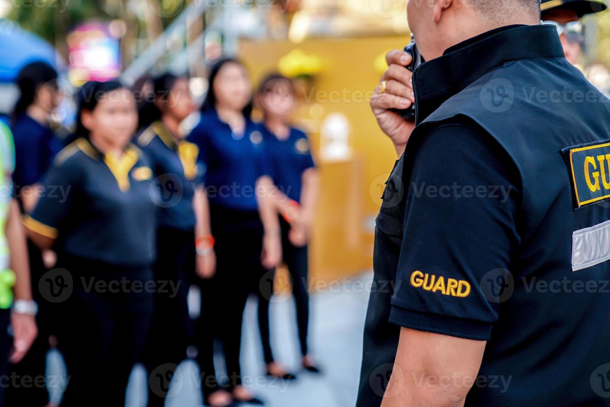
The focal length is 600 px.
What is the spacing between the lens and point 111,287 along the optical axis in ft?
8.86

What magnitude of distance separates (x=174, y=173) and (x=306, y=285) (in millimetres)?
1189

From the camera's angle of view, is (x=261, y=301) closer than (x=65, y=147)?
No

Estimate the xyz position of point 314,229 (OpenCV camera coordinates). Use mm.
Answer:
(88, 235, 5422)

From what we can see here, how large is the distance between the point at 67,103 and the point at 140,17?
14.7 meters

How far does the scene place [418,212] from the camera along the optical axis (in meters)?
0.97

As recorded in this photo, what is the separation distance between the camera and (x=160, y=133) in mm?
3518

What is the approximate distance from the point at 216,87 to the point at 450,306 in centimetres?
297

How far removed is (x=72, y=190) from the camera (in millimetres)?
2650

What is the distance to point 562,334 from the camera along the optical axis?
104cm

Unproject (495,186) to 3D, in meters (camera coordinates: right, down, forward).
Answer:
(0.30, -0.03, 0.93)

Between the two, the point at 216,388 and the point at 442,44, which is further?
the point at 216,388

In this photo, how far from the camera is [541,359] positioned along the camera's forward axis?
103 cm

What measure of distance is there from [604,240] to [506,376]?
320mm

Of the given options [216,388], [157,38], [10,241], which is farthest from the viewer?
[157,38]

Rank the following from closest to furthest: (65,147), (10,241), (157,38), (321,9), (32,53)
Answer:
1. (10,241)
2. (65,147)
3. (32,53)
4. (321,9)
5. (157,38)

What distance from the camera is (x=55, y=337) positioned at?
2750 mm

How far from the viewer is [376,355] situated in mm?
1170

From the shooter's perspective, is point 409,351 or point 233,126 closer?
point 409,351

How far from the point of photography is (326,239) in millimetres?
5594

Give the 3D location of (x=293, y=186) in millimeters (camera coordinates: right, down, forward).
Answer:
(-80, -114, 4062)

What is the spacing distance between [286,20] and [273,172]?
262 inches

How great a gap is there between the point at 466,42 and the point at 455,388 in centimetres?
59
